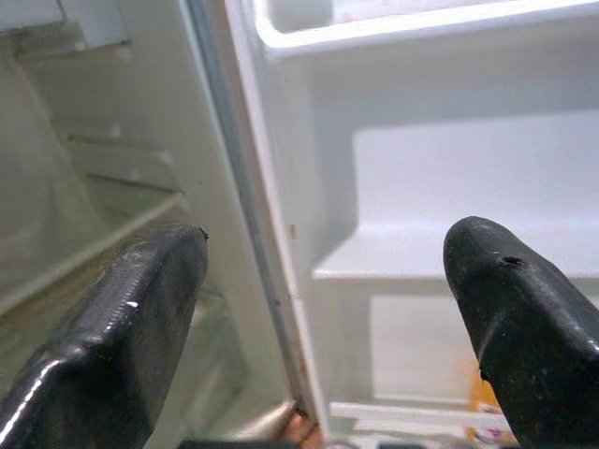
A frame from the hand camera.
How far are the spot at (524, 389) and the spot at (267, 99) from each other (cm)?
~24.6 centimeters.

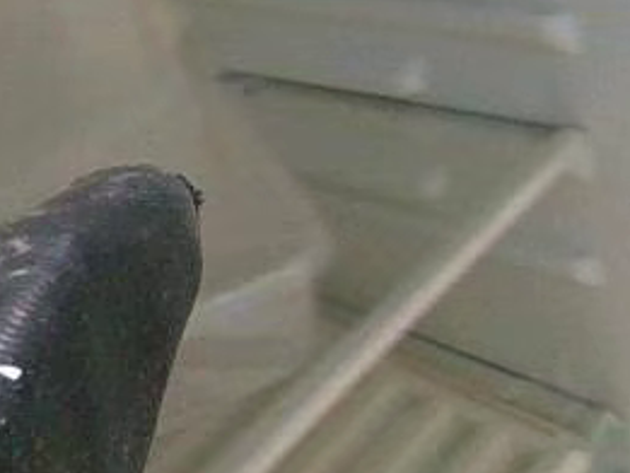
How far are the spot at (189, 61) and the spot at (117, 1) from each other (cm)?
~5.1 centimeters.

